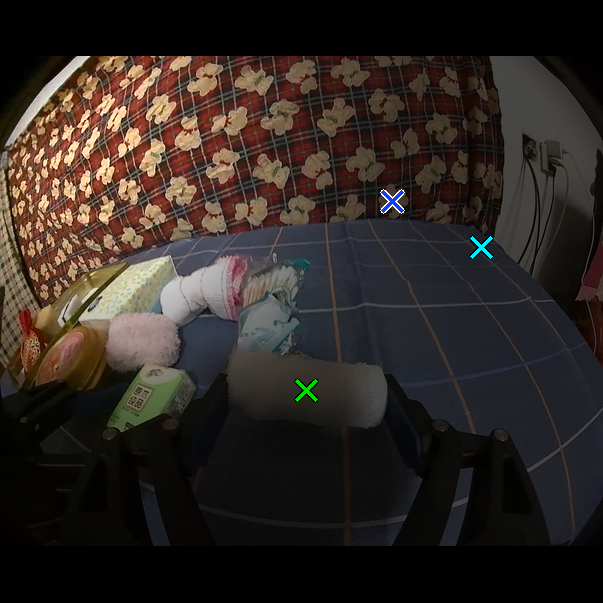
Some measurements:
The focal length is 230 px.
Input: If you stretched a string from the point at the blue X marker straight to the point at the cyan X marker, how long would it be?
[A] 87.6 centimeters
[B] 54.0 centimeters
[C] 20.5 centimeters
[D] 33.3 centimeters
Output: C
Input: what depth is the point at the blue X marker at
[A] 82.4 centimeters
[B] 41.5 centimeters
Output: B
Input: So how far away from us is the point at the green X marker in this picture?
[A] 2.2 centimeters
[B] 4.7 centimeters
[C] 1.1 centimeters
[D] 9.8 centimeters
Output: D
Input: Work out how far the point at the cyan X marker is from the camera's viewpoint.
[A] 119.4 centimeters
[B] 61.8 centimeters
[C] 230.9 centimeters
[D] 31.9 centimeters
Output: D
